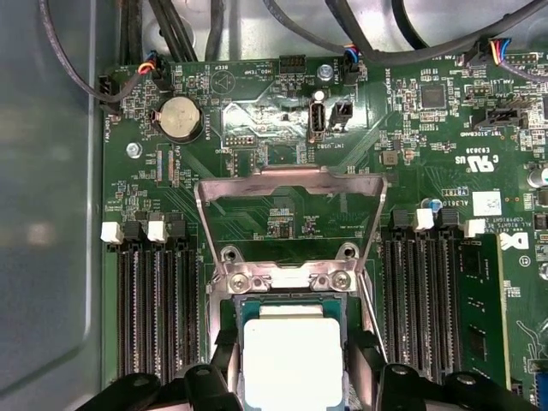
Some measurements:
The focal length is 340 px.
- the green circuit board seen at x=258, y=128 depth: 0.16 meters
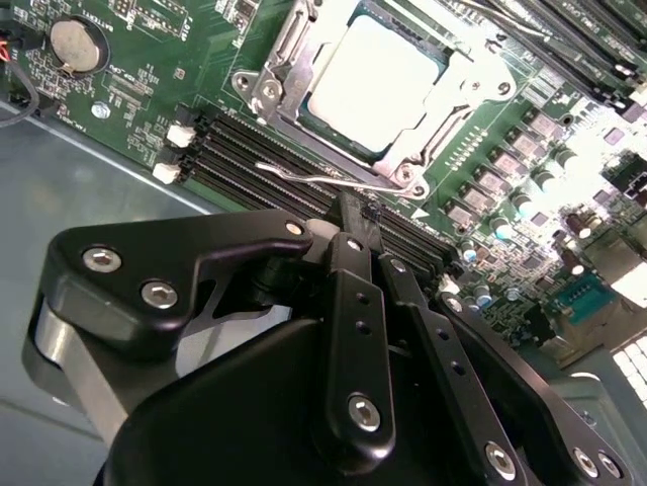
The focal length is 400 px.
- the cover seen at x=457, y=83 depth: 0.16 meters
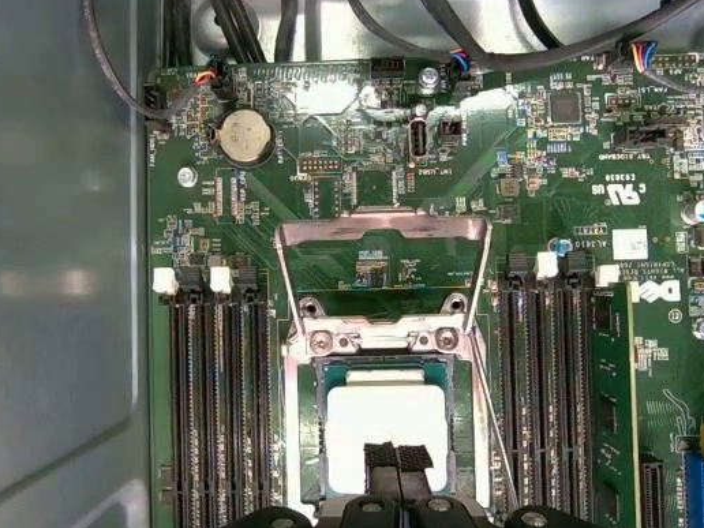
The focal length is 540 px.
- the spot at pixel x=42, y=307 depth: 0.15 meters
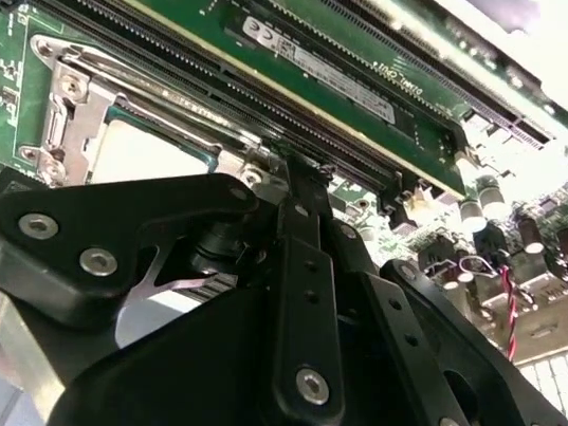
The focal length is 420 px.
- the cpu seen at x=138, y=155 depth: 0.15 meters
